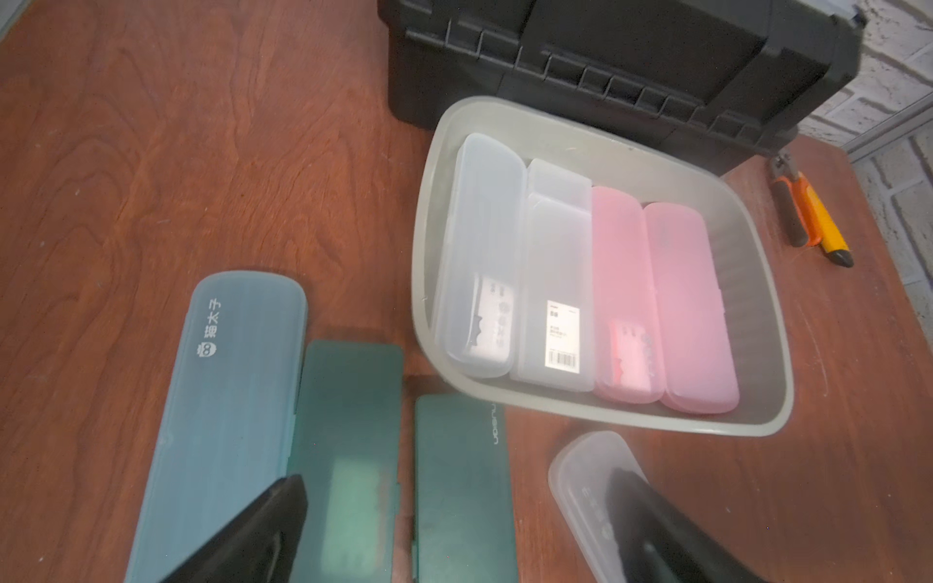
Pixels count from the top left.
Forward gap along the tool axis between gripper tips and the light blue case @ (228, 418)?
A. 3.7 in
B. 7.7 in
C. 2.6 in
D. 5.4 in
A
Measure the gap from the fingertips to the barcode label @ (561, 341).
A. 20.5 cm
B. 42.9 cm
A
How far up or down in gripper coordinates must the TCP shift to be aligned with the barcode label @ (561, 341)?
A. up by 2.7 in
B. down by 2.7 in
B
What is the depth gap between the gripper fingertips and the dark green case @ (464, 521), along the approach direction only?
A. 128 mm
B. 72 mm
B
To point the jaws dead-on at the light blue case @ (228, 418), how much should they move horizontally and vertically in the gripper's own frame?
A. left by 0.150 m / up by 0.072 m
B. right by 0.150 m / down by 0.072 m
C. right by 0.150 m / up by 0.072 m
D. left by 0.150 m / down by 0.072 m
D
